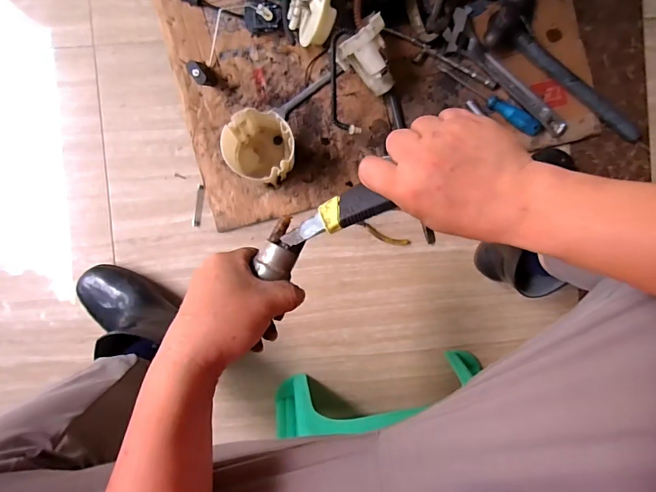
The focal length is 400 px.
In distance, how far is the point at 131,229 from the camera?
2.254 ft

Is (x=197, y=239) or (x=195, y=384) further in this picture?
(x=197, y=239)

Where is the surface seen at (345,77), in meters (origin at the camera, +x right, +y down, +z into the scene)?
(0.030, -0.283, 0.660)

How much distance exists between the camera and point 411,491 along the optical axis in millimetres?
315

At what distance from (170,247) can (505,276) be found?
1.795ft

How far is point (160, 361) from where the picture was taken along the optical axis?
282 millimetres

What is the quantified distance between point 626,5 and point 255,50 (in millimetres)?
661

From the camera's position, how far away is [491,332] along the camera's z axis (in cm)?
72.8

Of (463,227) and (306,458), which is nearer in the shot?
(463,227)

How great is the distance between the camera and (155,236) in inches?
26.93

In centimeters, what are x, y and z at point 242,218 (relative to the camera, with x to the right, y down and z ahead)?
(-14.2, -4.7, 67.2)

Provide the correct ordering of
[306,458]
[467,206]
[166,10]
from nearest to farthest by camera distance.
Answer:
[467,206] → [306,458] → [166,10]

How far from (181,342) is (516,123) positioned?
0.637 m

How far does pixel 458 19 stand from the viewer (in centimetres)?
64.8

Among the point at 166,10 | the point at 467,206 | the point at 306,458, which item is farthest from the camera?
the point at 166,10

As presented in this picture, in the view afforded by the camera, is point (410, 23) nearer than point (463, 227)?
No

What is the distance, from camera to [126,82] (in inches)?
26.41

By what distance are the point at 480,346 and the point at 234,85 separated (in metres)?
0.630

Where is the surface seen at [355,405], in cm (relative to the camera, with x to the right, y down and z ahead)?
(4.9, 28.0, 72.4)

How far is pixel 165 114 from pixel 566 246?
25.71 inches

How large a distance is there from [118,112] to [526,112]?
2.268 ft

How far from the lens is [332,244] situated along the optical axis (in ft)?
2.261

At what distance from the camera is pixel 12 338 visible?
68.4 centimetres
